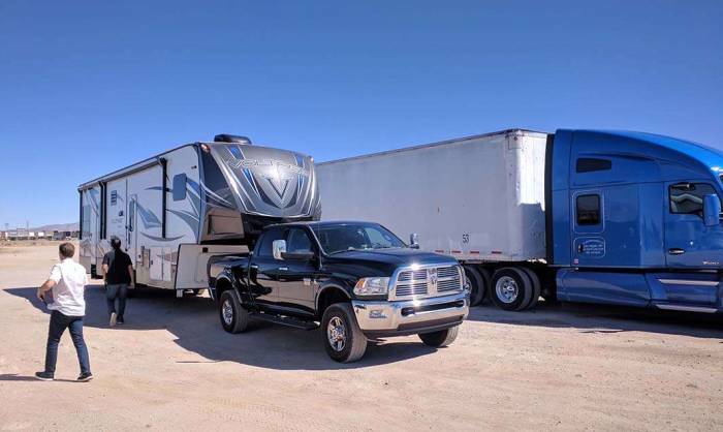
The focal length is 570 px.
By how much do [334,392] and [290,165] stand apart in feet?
21.8

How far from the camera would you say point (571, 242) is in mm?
11336

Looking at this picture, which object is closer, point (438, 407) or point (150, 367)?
point (438, 407)

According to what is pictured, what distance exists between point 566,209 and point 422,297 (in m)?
5.47

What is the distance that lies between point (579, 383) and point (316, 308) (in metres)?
3.52

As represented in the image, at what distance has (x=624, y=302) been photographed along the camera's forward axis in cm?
1043

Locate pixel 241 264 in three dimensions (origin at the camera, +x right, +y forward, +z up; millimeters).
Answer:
(-2087, 9820, -833)

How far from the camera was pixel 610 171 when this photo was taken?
10.8m

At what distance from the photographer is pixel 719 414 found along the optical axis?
523cm

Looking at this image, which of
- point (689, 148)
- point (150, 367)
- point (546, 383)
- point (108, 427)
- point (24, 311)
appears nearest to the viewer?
point (108, 427)

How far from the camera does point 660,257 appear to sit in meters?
10.1

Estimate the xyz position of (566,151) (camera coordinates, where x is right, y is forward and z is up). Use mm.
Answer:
(4141, 11438, 1304)

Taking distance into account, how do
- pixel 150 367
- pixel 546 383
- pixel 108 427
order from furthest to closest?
pixel 150 367
pixel 546 383
pixel 108 427

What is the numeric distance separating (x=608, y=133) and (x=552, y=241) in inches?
94.1

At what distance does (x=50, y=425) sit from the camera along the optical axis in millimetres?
5191

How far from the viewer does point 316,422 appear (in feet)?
17.0

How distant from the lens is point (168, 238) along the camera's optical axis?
11945 mm

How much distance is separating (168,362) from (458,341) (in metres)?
4.27

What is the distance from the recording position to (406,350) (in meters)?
8.10

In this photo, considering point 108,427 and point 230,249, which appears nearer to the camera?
point 108,427

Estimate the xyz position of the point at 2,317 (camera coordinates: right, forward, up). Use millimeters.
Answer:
(-7701, 12148, -2183)

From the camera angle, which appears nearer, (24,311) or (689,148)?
(689,148)

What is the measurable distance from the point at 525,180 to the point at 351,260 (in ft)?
19.5
